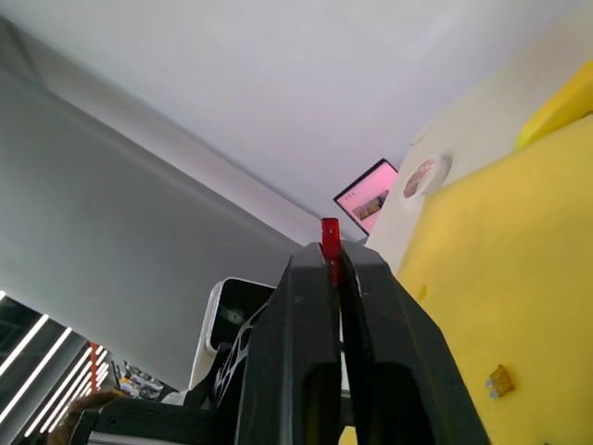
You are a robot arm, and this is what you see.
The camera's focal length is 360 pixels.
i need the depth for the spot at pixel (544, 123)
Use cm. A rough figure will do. 38
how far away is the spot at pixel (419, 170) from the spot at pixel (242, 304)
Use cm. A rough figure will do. 54
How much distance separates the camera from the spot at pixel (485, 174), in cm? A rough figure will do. 42
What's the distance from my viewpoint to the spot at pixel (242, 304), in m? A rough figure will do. 0.21
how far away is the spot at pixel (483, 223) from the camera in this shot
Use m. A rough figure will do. 0.37
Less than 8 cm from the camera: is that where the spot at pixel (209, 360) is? nope
